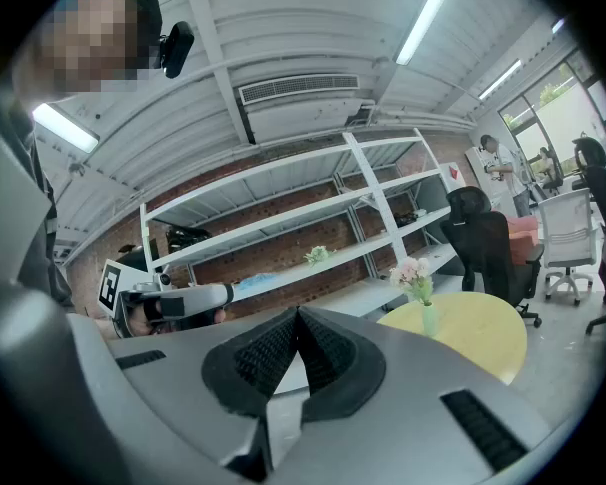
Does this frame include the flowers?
Yes
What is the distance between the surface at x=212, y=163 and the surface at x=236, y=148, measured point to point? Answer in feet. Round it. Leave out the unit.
1
